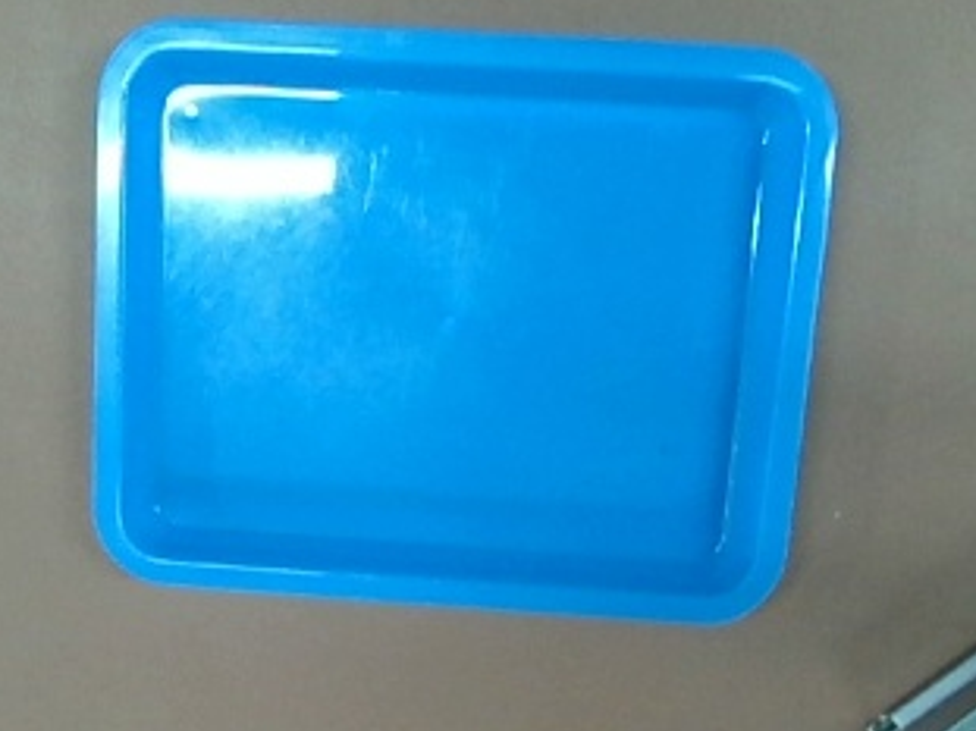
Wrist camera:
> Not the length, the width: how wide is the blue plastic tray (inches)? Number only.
13.2
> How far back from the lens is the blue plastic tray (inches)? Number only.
23.2
